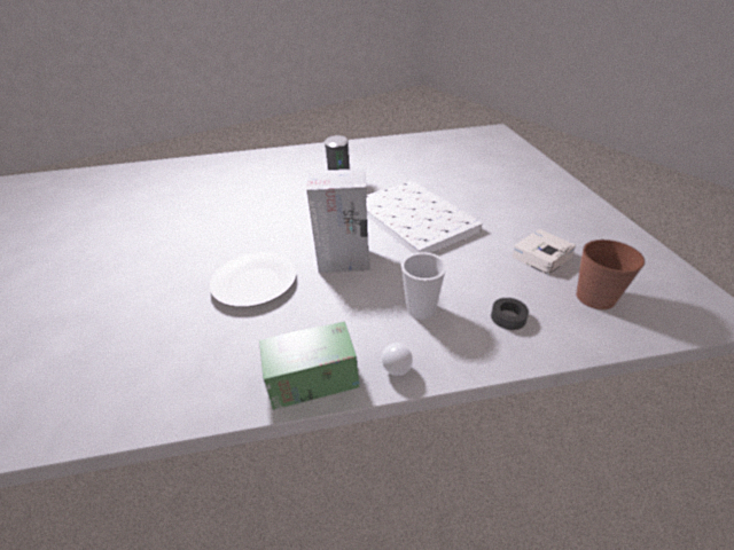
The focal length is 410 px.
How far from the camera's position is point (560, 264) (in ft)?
2.384

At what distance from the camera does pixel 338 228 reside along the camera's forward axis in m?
0.687

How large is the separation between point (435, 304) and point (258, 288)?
1.005 ft

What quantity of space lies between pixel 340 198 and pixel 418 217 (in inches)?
9.44

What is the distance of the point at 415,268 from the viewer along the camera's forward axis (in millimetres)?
641

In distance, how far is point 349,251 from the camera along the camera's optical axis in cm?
71.7

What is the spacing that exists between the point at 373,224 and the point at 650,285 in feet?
1.683

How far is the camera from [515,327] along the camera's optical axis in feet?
2.012

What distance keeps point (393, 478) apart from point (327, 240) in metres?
0.877

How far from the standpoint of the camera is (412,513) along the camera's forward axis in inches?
45.62

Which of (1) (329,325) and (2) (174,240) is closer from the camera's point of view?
(1) (329,325)

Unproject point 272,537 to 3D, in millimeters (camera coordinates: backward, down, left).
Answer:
(-1125, 724, 260)

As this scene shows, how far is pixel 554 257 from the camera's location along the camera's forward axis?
70.7cm

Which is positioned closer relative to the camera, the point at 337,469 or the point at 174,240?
the point at 174,240

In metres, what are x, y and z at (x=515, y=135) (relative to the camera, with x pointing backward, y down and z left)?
(-1.227, -0.418, -0.446)

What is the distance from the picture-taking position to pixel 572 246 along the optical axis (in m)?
0.729

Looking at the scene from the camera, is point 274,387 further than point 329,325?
No
